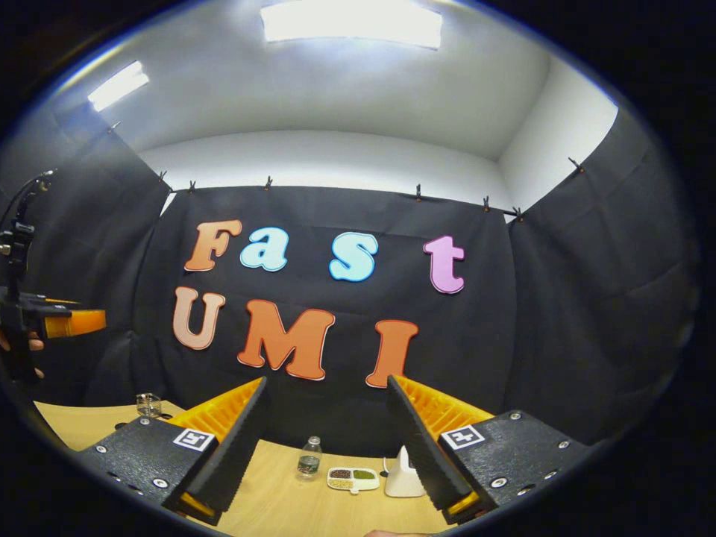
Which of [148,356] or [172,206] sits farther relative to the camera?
[172,206]

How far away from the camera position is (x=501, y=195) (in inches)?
75.52

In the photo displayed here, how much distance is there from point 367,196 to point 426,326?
64.3 centimetres

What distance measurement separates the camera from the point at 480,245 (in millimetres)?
935

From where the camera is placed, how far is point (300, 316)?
0.81m

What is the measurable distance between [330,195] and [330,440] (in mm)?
1098

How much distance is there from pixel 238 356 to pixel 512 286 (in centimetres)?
111.3

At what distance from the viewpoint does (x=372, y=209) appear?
1.00 m

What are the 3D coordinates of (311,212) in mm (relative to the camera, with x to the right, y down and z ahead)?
(-186, -270, 990)

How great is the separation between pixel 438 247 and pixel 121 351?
1365 mm

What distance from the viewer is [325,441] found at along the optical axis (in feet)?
2.14

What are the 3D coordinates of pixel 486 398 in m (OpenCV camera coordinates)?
(0.511, 0.525, 0.708)

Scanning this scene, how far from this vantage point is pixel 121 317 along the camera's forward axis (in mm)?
628

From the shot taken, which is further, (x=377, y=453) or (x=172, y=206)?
(x=172, y=206)

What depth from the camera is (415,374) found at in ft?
2.46

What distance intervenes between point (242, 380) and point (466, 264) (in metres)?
0.98

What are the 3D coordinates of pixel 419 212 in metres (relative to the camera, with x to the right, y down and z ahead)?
(0.264, -0.271, 0.996)

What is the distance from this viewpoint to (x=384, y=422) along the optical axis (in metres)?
0.68

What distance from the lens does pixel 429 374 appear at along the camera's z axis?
2.453 feet

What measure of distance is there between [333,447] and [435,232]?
1002 millimetres
